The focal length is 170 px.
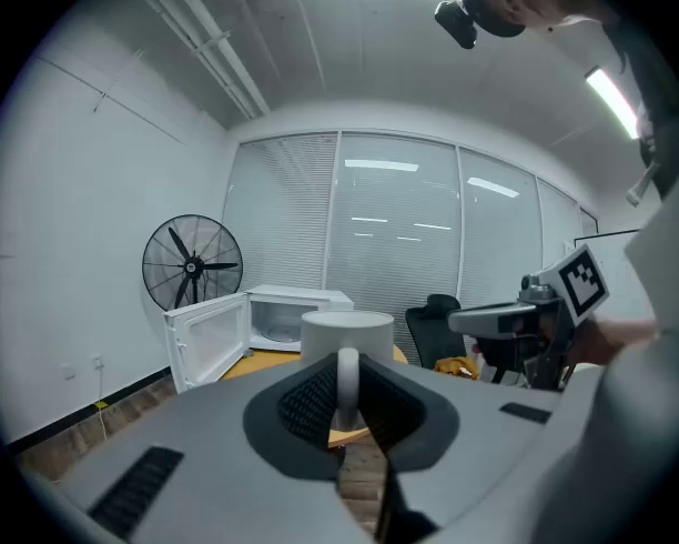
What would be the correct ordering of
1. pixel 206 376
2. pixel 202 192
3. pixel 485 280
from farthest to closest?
pixel 202 192, pixel 485 280, pixel 206 376

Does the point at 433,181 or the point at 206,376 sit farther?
the point at 433,181

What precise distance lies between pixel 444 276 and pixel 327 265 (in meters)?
0.940

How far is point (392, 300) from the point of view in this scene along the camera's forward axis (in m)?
1.255

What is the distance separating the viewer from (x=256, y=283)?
1.388 m

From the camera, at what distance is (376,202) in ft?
4.160

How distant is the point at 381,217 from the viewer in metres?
1.264

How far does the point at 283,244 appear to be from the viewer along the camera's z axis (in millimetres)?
1359

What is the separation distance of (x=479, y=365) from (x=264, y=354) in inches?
65.19

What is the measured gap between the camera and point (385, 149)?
1.256 metres

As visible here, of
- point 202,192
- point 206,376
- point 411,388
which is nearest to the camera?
point 411,388

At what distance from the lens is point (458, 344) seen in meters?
0.994

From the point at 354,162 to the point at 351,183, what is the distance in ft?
0.689

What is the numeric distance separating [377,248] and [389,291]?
1.147 ft

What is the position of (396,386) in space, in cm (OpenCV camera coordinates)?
(2.6, 5.3, 6.6)

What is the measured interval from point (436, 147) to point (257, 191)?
5.585ft

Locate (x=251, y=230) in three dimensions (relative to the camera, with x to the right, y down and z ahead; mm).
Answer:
(-795, -376, 1395)

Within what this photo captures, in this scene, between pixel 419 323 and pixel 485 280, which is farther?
pixel 485 280

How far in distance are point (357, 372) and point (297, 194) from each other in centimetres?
149.0

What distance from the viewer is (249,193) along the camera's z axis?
139.9 centimetres

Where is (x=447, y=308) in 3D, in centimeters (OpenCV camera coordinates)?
(74.6, 24.9, 101.9)

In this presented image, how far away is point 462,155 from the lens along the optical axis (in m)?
1.166

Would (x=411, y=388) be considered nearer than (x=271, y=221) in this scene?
Yes
